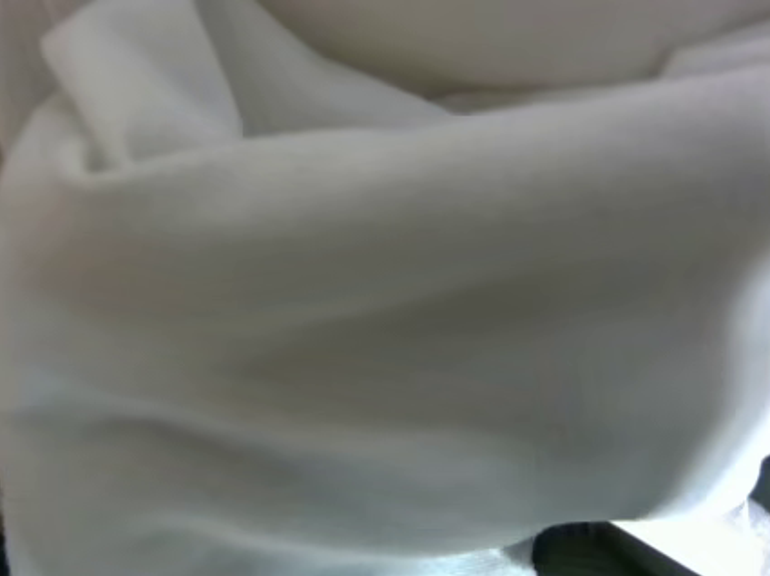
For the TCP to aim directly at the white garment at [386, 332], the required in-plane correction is 0.010 m right and 0.043 m up.
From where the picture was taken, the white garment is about 0.066 m away.
